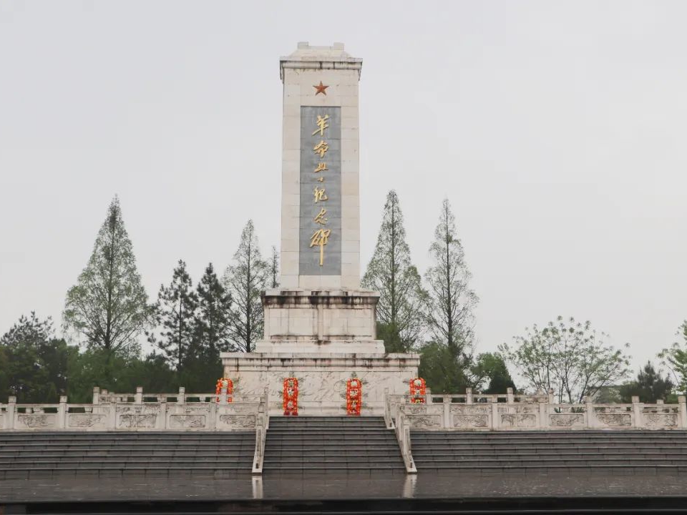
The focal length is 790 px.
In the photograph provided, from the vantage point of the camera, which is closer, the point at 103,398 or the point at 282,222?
the point at 103,398

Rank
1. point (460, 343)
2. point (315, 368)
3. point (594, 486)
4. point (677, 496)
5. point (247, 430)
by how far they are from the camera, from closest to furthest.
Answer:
point (677, 496)
point (594, 486)
point (247, 430)
point (315, 368)
point (460, 343)

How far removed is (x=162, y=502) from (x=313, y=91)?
16.0m

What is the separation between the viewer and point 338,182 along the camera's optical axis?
22250mm

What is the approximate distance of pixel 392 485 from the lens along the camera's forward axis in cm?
1131

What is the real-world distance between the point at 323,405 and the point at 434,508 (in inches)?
462

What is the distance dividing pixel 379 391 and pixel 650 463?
25.3ft

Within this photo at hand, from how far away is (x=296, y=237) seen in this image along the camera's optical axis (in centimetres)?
2195

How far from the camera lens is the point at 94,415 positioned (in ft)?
53.9

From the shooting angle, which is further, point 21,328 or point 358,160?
point 21,328

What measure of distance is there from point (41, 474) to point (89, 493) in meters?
4.01

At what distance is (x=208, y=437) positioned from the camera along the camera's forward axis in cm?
1551

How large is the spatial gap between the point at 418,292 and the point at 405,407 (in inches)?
530

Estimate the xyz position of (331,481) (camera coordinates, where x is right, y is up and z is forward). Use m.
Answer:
(-0.18, -3.41, 12.09)

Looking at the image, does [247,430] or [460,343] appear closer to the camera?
[247,430]

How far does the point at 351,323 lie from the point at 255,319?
38.7ft

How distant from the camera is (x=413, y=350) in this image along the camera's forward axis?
3003 centimetres

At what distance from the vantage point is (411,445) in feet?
49.9

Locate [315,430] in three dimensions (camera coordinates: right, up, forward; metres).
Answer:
(-0.57, -3.47, 15.97)

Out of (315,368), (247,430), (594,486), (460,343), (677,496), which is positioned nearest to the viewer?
(677,496)

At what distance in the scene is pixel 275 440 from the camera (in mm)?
15210

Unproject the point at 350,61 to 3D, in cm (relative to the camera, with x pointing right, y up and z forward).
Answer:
(20, 570, 2305)

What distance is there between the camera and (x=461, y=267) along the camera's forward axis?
2994 cm
